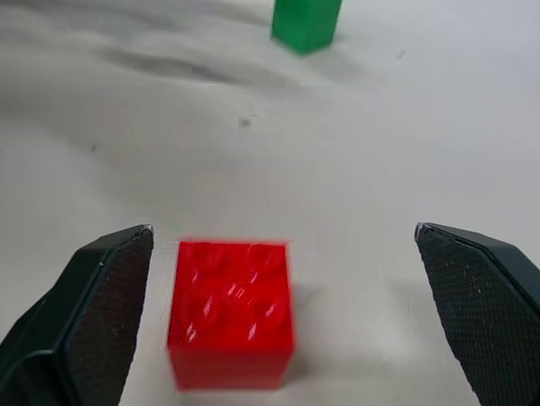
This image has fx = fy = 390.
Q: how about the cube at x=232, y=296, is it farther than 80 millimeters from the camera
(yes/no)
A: yes
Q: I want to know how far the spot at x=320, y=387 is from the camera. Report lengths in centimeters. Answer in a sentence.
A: The spot at x=320, y=387 has a depth from the camera of 11.8 centimeters.
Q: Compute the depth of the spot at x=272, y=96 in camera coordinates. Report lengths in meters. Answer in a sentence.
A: The range from the camera to the spot at x=272, y=96 is 0.217 meters.
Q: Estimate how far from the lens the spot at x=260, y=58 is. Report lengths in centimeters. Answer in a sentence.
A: The spot at x=260, y=58 sits 24.0 centimeters from the camera.
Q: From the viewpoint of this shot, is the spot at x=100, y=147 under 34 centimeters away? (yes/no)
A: yes
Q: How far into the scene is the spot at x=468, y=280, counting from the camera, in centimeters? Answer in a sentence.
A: Seen from the camera, the spot at x=468, y=280 lies at a depth of 8.3 centimeters.
